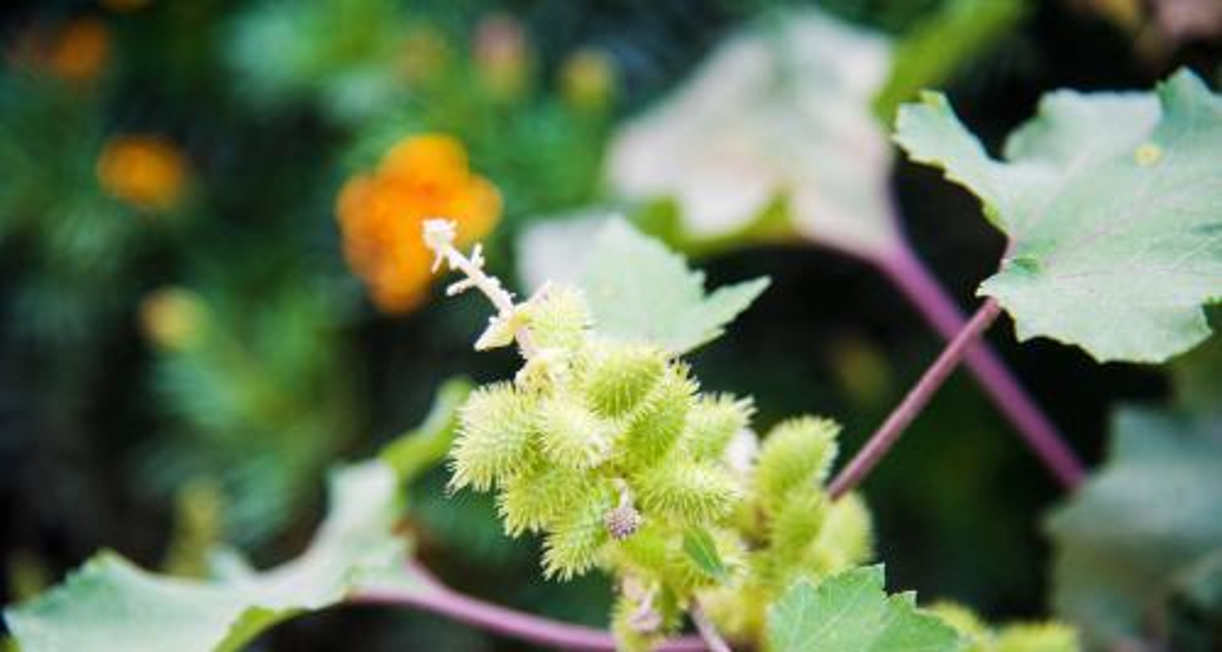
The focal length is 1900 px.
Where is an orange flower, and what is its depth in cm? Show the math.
Location: (404, 213)
Edges: (362, 279), (460, 145)
Size in the image = sqrt((460 - 362)^2 + (279 - 145)^2) = 166 px
Physical size ≈ 4.0 cm
Distance = focal length * physical size / size in the image = 1900 * 4.0 / 166 = 45.8 cm
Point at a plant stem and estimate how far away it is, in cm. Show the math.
Location: (983, 365)
Edges: (893, 252), (1079, 482)
Size in the image = sqrt((1079 - 893)^2 + (482 - 252)^2) = 296 px
Physical size ≈ 5.7 cm
Distance = focal length * physical size / size in the image = 1900 * 5.7 / 296 = 36.6 cm
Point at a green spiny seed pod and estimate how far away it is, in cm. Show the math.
Location: (494, 435)
Edges: (463, 487), (516, 391)
Size in the image = sqrt((516 - 463)^2 + (487 - 391)^2) = 110 px
Physical size ≈ 1.5 cm
Distance = focal length * physical size / size in the image = 1900 * 1.5 / 110 = 25.9 cm
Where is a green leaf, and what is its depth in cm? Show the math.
Location: (773, 140)
Edges: (609, 177), (873, 115)
Size in the image = sqrt((873 - 609)^2 + (177 - 115)^2) = 271 px
Physical size ≈ 6.5 cm
Distance = focal length * physical size / size in the image = 1900 * 6.5 / 271 = 45.6 cm
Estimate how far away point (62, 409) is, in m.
0.581
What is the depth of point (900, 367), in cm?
47.0
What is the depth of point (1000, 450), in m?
0.453
